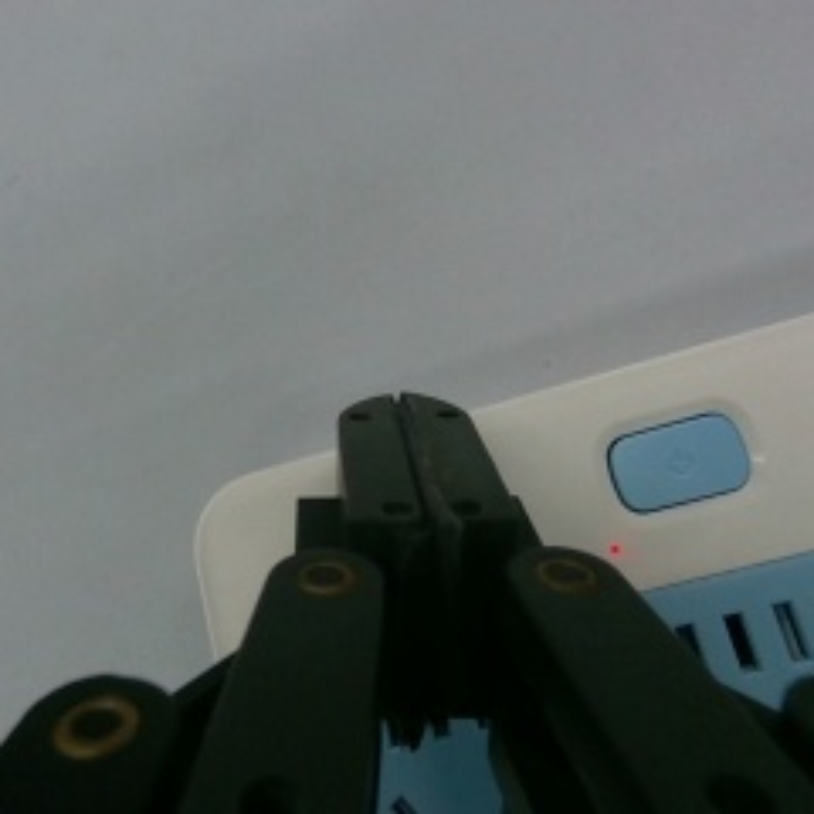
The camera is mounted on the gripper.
The blue button seen at (680, 462) width?

0.011 meters

The blue button seen at (680, 462) — depth?

0.104 meters

Please estimate the real-world length of the blue button seen at (680, 462), taking its longest visible dimension.

0.018 meters

